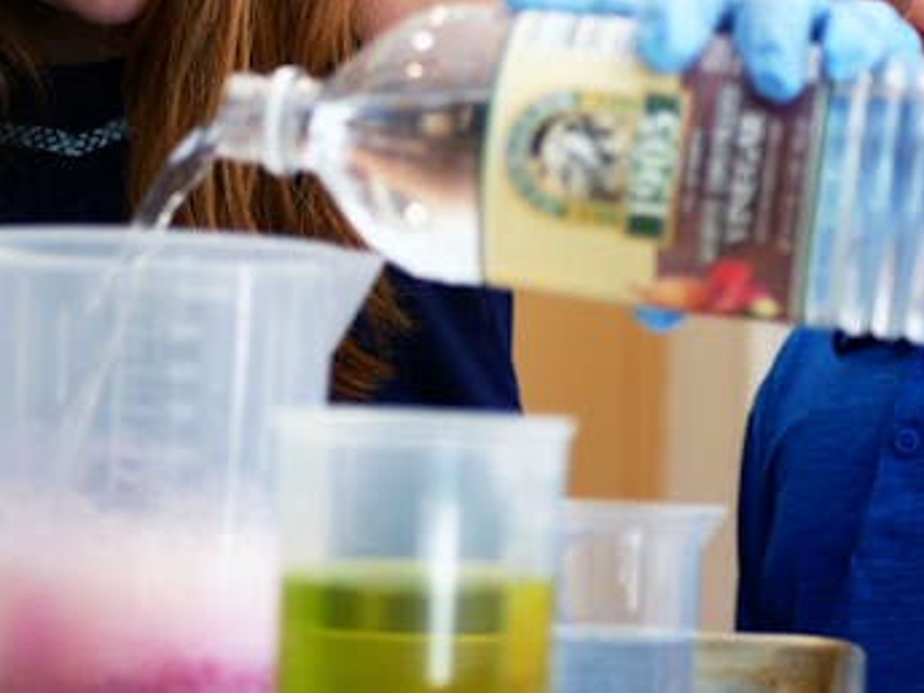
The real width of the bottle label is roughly 8.5 centimeters.
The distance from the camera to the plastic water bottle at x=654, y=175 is 82.2 centimeters.
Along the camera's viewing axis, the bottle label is 82.2 centimeters out.
